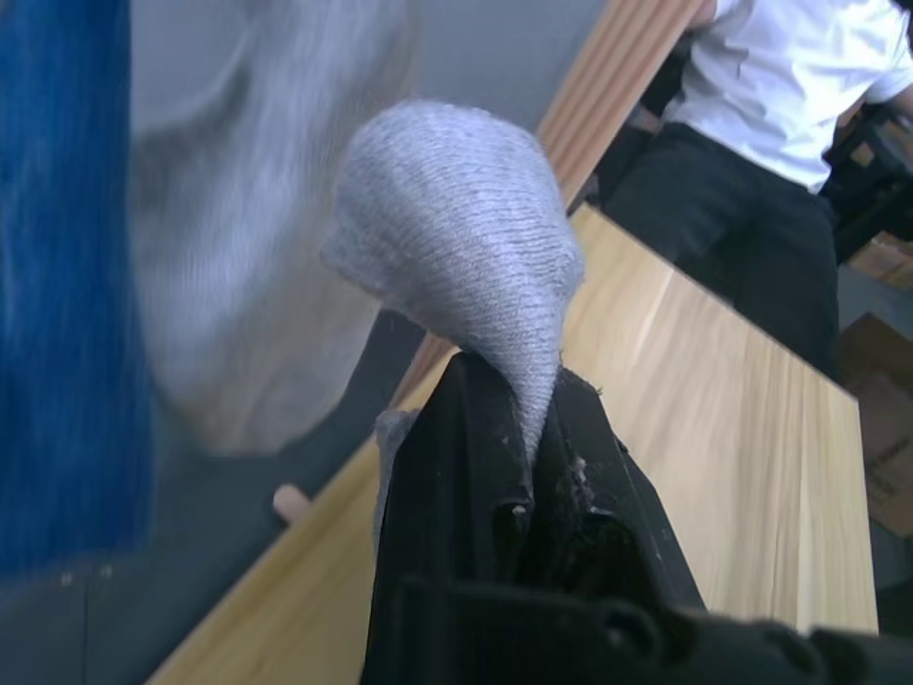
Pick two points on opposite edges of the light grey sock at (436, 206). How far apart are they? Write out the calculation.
Physical span ≈ 3.9 cm
Edges: (360, 130), (561, 329)
Span in pixels = √((561 - 360)² + (329 - 130)²) = 283 px
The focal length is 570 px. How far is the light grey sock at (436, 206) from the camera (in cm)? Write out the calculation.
Depth = focal length × physical span / span in pixels = 570 × 3.9 / 283 = 7.9 cm
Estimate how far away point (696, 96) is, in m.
1.03
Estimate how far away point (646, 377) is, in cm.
33.0
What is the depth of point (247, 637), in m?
0.20
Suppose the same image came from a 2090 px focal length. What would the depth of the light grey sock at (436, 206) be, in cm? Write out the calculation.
Depth = focal length × physical span / span in pixels = 2090 × 3.9 / 283 = 28.8 cm
